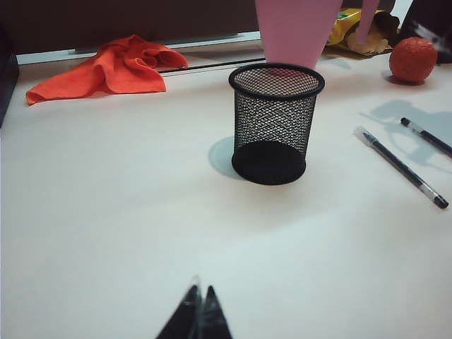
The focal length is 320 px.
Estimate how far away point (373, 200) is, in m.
0.310
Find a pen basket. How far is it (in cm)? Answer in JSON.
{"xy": [267, 146], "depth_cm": 31.1}
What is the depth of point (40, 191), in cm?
32.0
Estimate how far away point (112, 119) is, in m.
0.441
